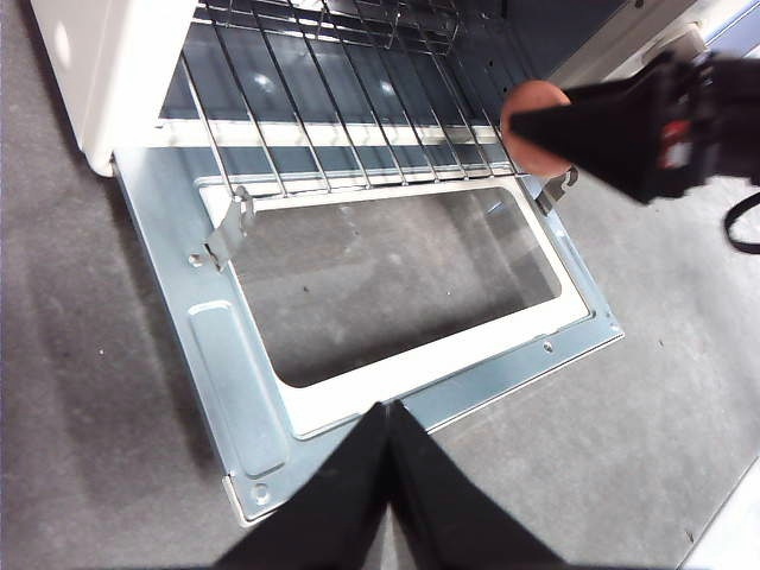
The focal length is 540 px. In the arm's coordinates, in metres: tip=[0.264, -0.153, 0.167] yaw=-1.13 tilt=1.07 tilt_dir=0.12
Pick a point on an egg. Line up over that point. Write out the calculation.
Egg: pixel (533, 97)
Where the gripper would land: (242, 522)
Gap right in the picture ≈ 0.107 m
Gap up in the picture ≈ 0.220 m
Picture right, in the arm's axes = (cos(yaw), sin(yaw)) = (cos(-1.13), sin(-1.13)) = (0.427, -0.904)
Picture up, in the arm's axes = (-sin(yaw), cos(yaw)) = (0.904, 0.427)
Move = gap right × picture right + gap up × picture up = 0.107 × (0.427, -0.904) + 0.220 × (0.904, 0.427) = (0.245, -0.003) m
Target = tip + move = (0.264, -0.153) + (0.245, -0.003) = (0.509, -0.156) m
Distance to move = √(0.245² + (-0.003)²) = 0.245 m
Lined up before moving (within 0.02 m)? 0.245 ≥ 0.02, so no
